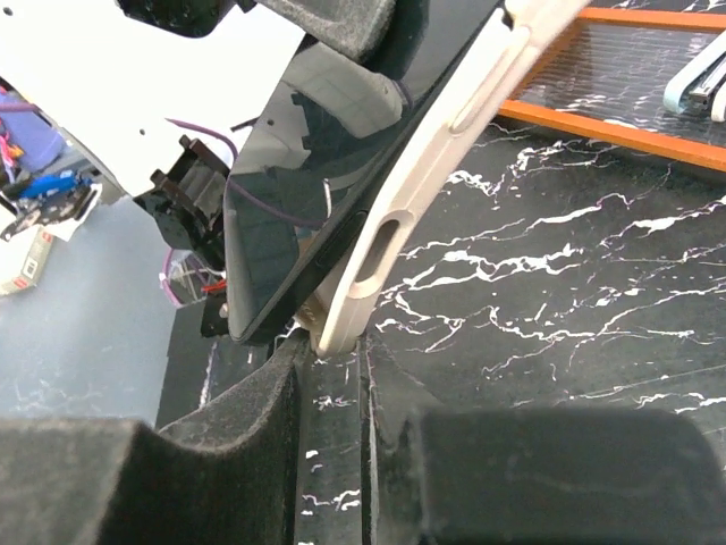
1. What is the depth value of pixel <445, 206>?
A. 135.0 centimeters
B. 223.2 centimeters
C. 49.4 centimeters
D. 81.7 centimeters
C
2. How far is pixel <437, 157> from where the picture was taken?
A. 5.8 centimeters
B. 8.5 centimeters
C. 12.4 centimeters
B
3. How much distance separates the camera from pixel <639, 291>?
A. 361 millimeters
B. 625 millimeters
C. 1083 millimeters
A
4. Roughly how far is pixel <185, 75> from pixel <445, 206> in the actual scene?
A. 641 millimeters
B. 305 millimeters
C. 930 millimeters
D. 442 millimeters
D
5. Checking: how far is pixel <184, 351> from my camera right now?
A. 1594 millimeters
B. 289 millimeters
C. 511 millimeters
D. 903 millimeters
C
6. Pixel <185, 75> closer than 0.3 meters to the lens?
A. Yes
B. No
B
